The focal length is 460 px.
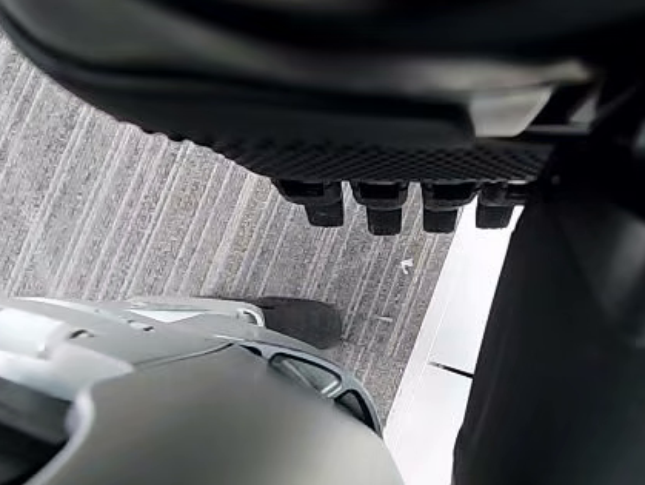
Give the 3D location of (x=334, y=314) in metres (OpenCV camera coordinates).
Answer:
(0.015, 0.089, 0.563)

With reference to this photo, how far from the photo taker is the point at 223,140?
0.07 meters

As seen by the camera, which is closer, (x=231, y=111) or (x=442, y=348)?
(x=231, y=111)

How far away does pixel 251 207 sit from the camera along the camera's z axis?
22.94 inches

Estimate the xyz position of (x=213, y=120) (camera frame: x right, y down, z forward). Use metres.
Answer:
(-0.014, -0.016, 0.069)

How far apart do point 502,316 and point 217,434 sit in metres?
0.05

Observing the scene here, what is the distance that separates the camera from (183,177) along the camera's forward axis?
1.922ft

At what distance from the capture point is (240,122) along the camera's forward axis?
68 mm

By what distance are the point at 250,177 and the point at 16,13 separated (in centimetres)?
53.2

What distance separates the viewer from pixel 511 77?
54 mm

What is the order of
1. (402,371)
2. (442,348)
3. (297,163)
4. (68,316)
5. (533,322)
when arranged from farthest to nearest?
(402,371) → (442,348) → (68,316) → (297,163) → (533,322)

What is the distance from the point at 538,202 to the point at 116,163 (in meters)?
0.59

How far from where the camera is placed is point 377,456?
92mm

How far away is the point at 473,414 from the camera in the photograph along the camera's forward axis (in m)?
0.07

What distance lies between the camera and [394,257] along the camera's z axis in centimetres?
57.6

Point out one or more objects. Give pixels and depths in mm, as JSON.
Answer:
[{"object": "grey floor", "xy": [82, 216], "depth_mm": 580}]

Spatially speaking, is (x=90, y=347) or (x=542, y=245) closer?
(x=542, y=245)
